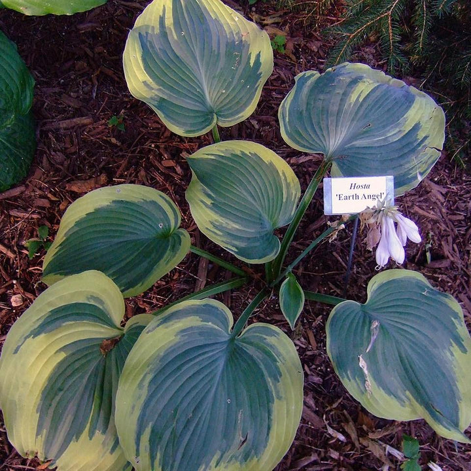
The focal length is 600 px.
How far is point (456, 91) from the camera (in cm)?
93.0
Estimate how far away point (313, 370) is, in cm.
88.1
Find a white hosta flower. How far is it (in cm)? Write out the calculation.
Position in the image: (388, 232)
Opposite edges: (376, 203), (401, 262)
Size in pixels = √((401 − 376)² + (262 − 203)²) = 64 px
Actual size ≈ 7.2 cm
Distance from the camera = focal length × actual size / size in pixels = 600 × 7.2 / 64 = 67.5 cm
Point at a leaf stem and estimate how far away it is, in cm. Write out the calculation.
Position in the image: (297, 220)
Opposite edges: (268, 282), (326, 160)
Size in pixels = √((326 − 268)² + (282 − 160)²) = 135 px
Actual size ≈ 18.5 cm
Distance from the camera = focal length × actual size / size in pixels = 600 × 18.5 / 135 = 82.2 cm
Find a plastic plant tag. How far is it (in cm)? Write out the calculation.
Position in the image: (356, 193)
Opposite edges: (324, 199), (393, 186)
Size in pixels = √((393 − 324)² + (199 − 186)²) = 70 px
Actual size ≈ 8.8 cm
Distance from the camera = focal length × actual size / size in pixels = 600 × 8.8 / 70 = 75.4 cm
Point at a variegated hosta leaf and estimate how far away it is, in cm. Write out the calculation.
Position in the image: (209, 393)
Opposite edges: (117, 402), (301, 384)
Size in pixels = √((301 − 117)² + (402 − 384)²) = 185 px
Actual size ≈ 20.9 cm
Distance from the camera = focal length × actual size / size in pixels = 600 × 20.9 / 185 = 67.8 cm
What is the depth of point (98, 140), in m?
0.98
